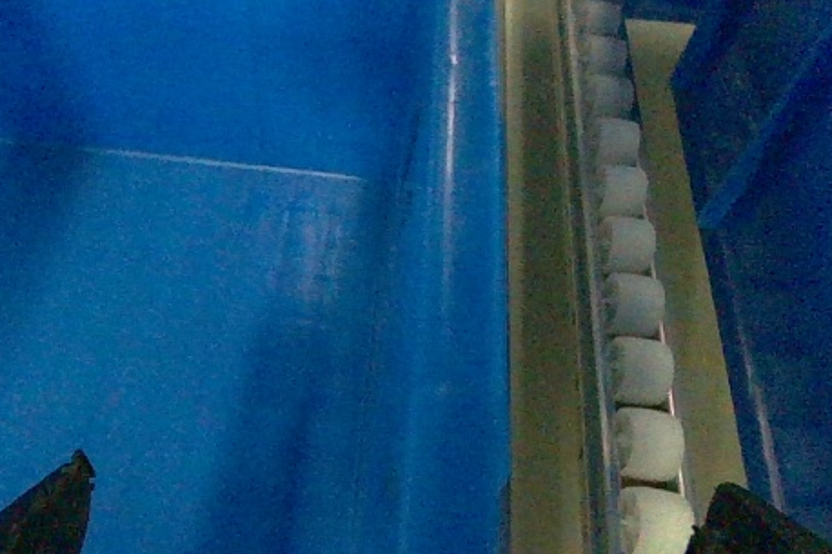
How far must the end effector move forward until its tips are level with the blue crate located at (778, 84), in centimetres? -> 25.6
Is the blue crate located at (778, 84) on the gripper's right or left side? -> right
